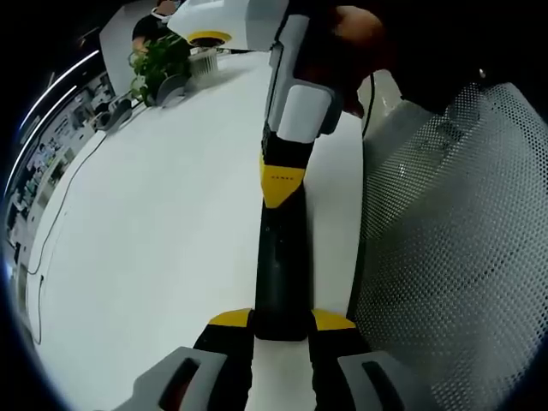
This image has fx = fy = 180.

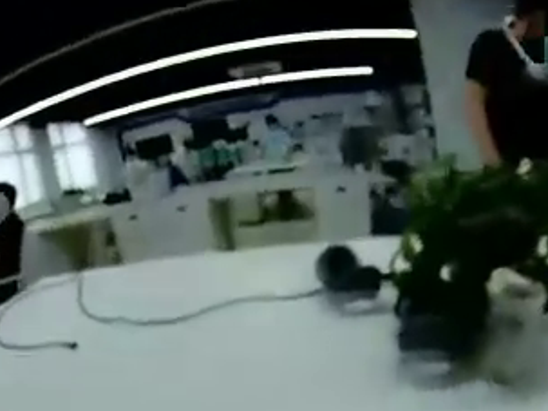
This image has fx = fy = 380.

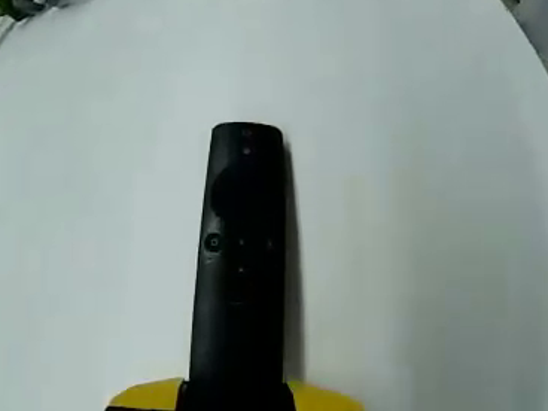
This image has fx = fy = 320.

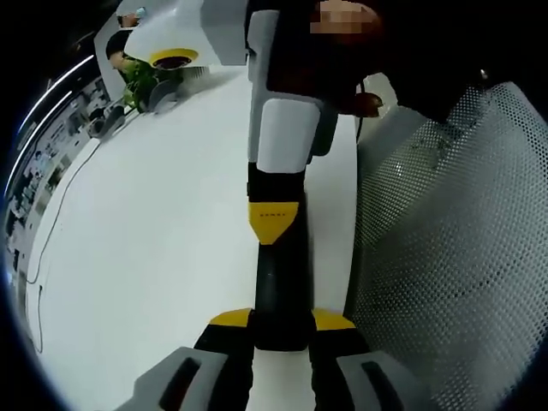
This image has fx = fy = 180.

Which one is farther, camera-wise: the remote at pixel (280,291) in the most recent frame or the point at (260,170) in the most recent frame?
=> Ranking the remote at pixel (280,291) in the most recent frame and the point at (260,170) in the most recent frame by depth, the farther comes out as the remote at pixel (280,291) in the most recent frame.
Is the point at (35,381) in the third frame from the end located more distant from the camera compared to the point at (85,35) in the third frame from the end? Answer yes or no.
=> No
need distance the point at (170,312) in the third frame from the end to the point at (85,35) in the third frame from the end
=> distance from the point at (170,312) in the third frame from the end to the point at (85,35) in the third frame from the end is roughly 144.5 inches
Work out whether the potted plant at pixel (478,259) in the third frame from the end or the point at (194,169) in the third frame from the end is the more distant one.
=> Seen from the camera, of the potted plant at pixel (478,259) in the third frame from the end and the point at (194,169) in the third frame from the end the further one is the point at (194,169) in the third frame from the end.
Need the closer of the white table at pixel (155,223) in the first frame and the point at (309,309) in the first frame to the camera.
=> In the comparison between the white table at pixel (155,223) in the first frame and the point at (309,309) in the first frame, the closer to the camera is the point at (309,309) in the first frame.
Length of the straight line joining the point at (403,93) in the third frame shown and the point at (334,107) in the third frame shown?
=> Taking depth into account, the point at (403,93) in the third frame shown and the point at (334,107) in the third frame shown are 1.8 inches apart.
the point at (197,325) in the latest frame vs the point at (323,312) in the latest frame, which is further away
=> Seen from the camera, of the point at (197,325) in the latest frame and the point at (323,312) in the latest frame the further one is the point at (197,325) in the latest frame.
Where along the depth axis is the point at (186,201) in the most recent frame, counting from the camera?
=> The distance between the lens and the point at (186,201) in the most recent frame is 7.2 inches.
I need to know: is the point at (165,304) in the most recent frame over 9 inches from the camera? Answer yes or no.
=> No
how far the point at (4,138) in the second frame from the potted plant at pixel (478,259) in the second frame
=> The vector from the point at (4,138) in the second frame to the potted plant at pixel (478,259) in the second frame has a length of 201.3 inches.
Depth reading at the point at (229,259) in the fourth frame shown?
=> In camera coordinates, the point at (229,259) in the fourth frame shown has a depth of 5.8 inches.
